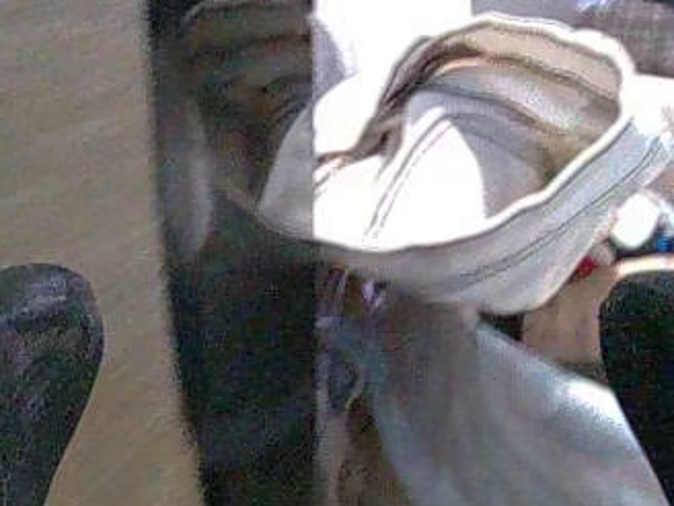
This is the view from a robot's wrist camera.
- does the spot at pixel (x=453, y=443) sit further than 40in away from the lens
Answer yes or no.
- no
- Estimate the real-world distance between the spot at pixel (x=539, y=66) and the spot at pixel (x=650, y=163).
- approx. 6.0cm
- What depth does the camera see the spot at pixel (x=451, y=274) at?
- approx. 32.7cm
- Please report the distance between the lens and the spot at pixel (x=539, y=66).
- approx. 34.4cm
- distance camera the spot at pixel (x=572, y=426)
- approx. 32.4cm
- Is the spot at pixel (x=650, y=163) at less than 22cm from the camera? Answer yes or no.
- no
